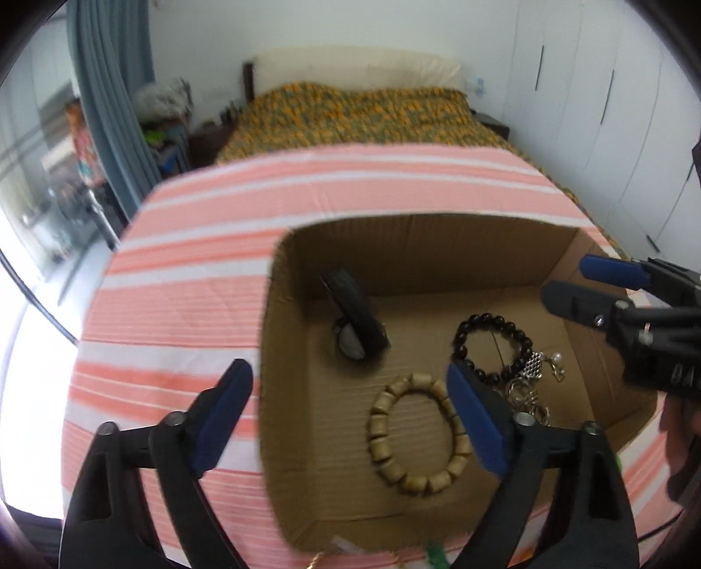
the point at (x=377, y=405) range from camera	18.4 cm.
the point at (x=328, y=500) range from camera	14.6 cm.
Euclidean distance the point at (x=328, y=500) to the point at (x=272, y=386)	10.0 cm.
distance camera to the point at (x=475, y=406)	7.9 cm.
distance the point at (x=444, y=156) to the point at (x=341, y=392)	50.1 cm.
